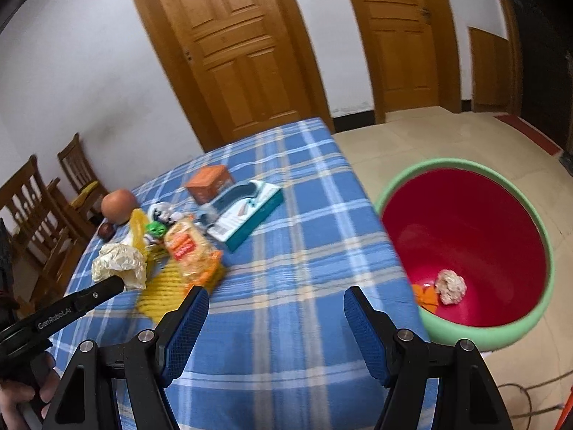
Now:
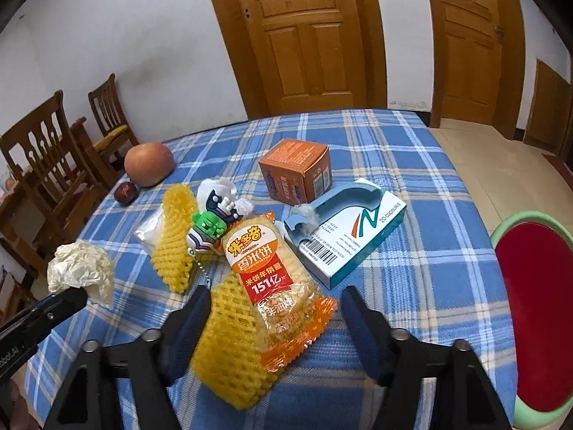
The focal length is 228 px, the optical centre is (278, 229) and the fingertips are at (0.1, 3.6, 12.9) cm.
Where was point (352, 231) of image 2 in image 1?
[238, 213]
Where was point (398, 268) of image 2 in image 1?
[277, 230]
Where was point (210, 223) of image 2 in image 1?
[155, 227]
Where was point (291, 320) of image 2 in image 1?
[196, 266]
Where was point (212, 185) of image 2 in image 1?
[155, 205]
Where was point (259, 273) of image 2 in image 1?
[179, 246]
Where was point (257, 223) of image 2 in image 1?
[181, 221]
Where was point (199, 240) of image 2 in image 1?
[150, 239]
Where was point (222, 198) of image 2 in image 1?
[161, 212]
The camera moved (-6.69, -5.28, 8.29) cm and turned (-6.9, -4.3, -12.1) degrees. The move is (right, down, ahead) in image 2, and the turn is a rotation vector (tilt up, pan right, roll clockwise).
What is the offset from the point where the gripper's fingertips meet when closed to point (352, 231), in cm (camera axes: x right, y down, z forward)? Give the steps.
In image 1: (238, 213)
Lens distortion: small
Corrected for the turn = (238, 213) rotated by (6.9, 4.3, 12.1) degrees = (262, 179)
Parallax in x = 262 − 352 = -90 px
Pixels from centre = 262 − 278 = -16 px
Depth = (focal length × move right − pixels from centre × move ahead) / parallax = (228 × (-6.69) − (-16) × 8.29) / (-90) = (-1525.32 − (-132.64)) / (-90) = -1392.68 / (-90) = 15.5 cm
Right of the camera = (x − centre x) × depth / focal length = (352 − 278) × 15.5 / 228 = 5.0 cm
Down from the camera = (y − centre y) × depth / focal length = (231 − 229) × 15.5 / 228 = 0.1 cm
Offset = (right, down, depth) − fingertips = (5.0, 0.1, 15.5) − (0.1, 3.6, 12.9) = (4.9, -3.5, 2.6) cm
Between the fingers? no
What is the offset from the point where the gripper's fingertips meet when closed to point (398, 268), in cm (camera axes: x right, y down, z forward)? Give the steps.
In image 1: (277, 230)
Lens distortion: too large to triangulate
Estimated depth ≈ 14.5 cm
Right of the camera ≈ 8.5 cm
Down from the camera ≈ 2.8 cm
Offset = (right, down, depth) − fingertips = (8.5, 2.8, 14.5) − (0.1, 3.6, 12.9) = (8.4, -0.8, 1.6) cm
Between the fingers? no
